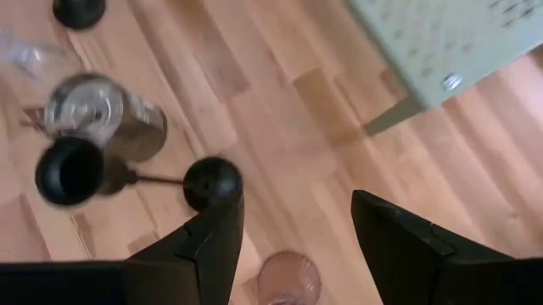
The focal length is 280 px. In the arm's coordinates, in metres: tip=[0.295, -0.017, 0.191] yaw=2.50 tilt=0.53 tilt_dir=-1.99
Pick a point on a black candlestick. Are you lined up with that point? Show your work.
Black candlestick: pixel (78, 13)
Going straight down, the gripper lands at: (309, 197)
Gap right in the image ≈ -0.293 m
Gap up in the image ≈ 0.234 m
Image right, in the arm's axes = (cos(yaw), sin(yaw)) = (cos(2.50), sin(2.50)) = (-0.801, 0.598)
Image up, in the arm's axes = (-sin(yaw), cos(yaw)) = (-0.598, -0.801)
Move = gap right · image right + gap up · image up = -0.293 · (-0.801, 0.598) + 0.234 · (-0.598, -0.801) = (0.095, -0.363) m
Target = tip + move = (0.295, -0.017) + (0.095, -0.363) = (0.390, -0.380) m
Distance to move = √(0.095² + (-0.363)²) = 0.375 m
Lined up (within 0.02 m)? 0.375 ≥ 0.02, so no
